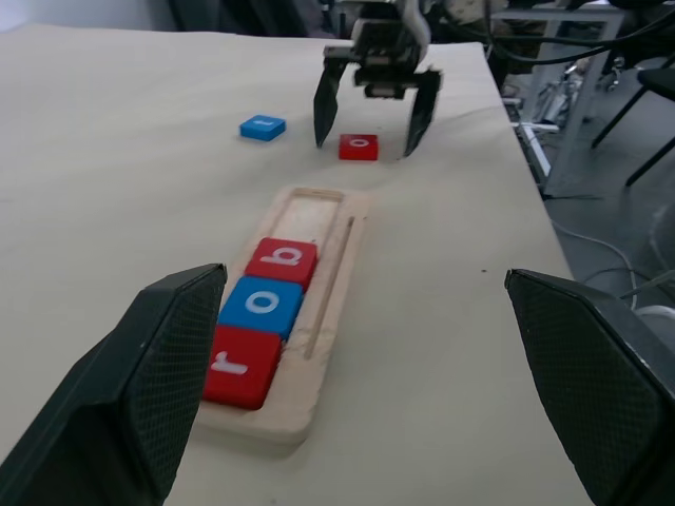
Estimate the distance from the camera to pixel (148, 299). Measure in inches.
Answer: 2.8
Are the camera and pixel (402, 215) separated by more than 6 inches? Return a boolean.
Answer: True
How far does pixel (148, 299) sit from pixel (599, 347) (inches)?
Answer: 3.0
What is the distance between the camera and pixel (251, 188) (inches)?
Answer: 11.9
